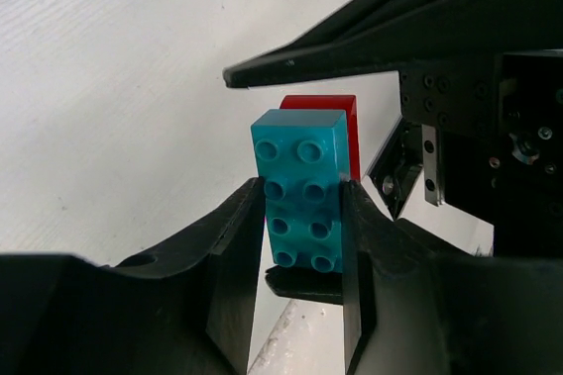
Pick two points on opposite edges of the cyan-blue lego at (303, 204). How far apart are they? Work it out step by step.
True span ≈ 6.2 cm
Opposite edges: (297, 110), (308, 267)
Span in the image = √((308 - 297)² + (267 - 110)²) = 157 px
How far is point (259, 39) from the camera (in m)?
0.374
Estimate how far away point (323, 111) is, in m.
0.140
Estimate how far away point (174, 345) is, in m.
0.064
